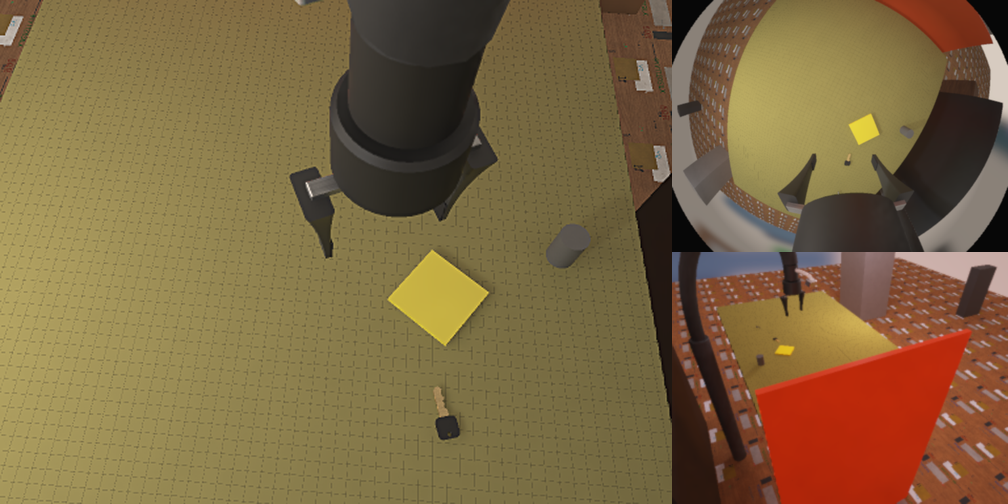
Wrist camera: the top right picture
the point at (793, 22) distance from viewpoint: 21.7cm
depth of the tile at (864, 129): 31.6cm
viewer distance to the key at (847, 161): 34.8cm
